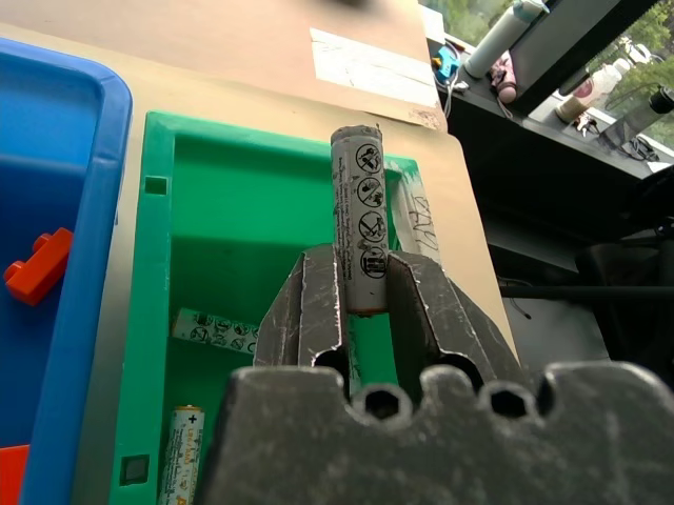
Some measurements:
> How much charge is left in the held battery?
I can't tell the battery's charge from a photo.
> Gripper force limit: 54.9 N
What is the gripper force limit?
The gripper force limit is 54.9 N.
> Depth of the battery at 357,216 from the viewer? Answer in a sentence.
It's roughly 0.11 m from the lens.
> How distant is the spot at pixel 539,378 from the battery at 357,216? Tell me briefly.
Just about 0.06 m.
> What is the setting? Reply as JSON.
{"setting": "indoor work table near a window"}
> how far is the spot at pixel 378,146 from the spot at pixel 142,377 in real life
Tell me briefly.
About 0.09 m, straight-line.
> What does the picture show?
A gripper holds a battery above a green bin with more batteries in it, next to a blue bin with red pieces, near a window.
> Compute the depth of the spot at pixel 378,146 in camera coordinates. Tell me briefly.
0.11 m.
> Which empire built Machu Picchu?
The Inca Empire
